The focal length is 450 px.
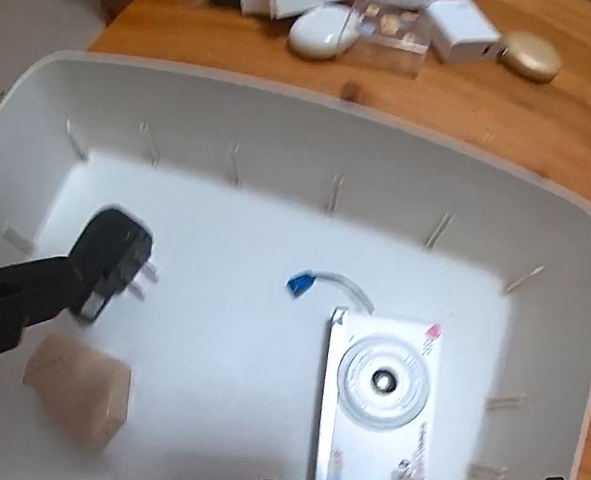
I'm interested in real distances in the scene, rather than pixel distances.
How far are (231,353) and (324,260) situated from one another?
70 mm

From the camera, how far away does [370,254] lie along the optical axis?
0.803ft

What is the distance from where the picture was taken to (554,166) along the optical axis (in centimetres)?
27.7

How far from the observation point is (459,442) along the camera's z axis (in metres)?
0.202

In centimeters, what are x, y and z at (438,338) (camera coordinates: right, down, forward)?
(6.9, 4.7, 20.6)

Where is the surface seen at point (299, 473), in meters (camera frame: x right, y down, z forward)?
(-0.002, 0.113, 0.200)

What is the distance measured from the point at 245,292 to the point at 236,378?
0.045m

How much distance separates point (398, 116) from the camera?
0.289m

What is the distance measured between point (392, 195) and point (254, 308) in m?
0.091

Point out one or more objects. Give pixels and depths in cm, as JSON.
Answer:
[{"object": "white tray", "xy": [560, 453], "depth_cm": 13.5}]

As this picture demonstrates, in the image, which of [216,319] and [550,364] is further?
[216,319]

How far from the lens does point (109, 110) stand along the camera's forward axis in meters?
0.239

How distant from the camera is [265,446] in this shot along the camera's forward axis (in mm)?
206

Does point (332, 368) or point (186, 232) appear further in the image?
point (186, 232)

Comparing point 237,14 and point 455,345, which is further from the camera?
point 237,14

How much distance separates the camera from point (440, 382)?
21.6 cm

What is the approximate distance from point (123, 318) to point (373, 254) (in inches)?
5.63

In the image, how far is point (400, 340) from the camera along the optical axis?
8.02 inches
